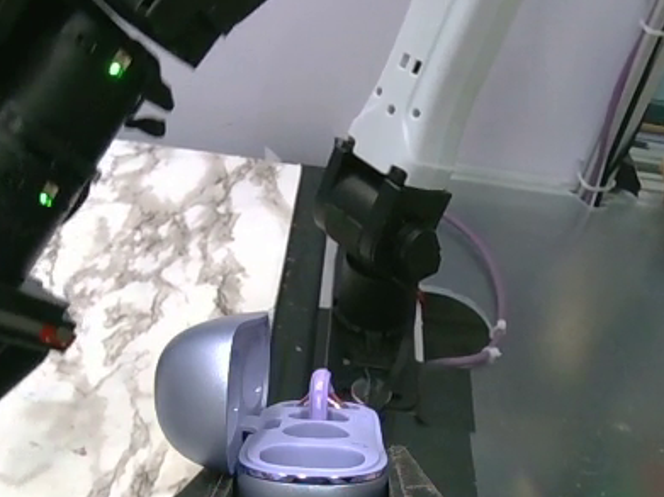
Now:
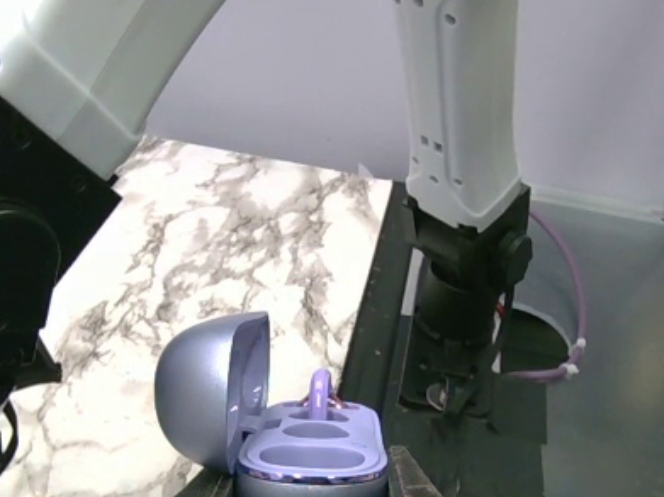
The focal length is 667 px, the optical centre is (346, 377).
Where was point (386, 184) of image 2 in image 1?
[295, 168]
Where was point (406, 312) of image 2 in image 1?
[325, 305]
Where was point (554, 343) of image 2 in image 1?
[475, 326]
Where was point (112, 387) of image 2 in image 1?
[15, 411]
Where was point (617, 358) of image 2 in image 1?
[537, 337]
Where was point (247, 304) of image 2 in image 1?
[156, 308]
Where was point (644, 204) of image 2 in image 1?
[552, 177]
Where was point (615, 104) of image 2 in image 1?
[519, 78]
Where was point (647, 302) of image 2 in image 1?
[562, 277]
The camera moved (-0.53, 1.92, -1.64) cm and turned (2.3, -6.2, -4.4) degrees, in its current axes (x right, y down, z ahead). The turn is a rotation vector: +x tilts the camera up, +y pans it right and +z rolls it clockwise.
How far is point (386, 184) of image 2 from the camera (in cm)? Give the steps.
In image 1: (295, 168)
Lens distortion: small
With the camera's turn undone = (295, 168) rotated by (-2.3, 6.2, 4.4) degrees = (382, 197)
Shift in y = 197 - 184 = 13 px
Pixels from centre = 197 - 377 = -180 px
Depth = (focal length · move down - pixels from centre · move ahead) / shift = (667 · 1.92 - (-180) · (-1.64)) / 13 = (1280.64 - 295.2) / 13 = 985.44 / 13 = 75.8 cm
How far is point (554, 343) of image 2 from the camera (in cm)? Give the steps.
In image 1: (475, 326)
Lens distortion: small
With the camera's turn undone = (475, 326) rotated by (-2.3, 6.2, 4.4) degrees = (554, 365)
Shift in y = 365 - 343 = 22 px
Pixels from centre = 365 - 377 = -12 px
Depth = (focal length · move down - pixels from centre · move ahead) / shift = (667 · 1.92 - (-12) · (-1.64)) / 22 = (1280.64 - 19.68) / 22 = 1260.96 / 22 = 57.3 cm
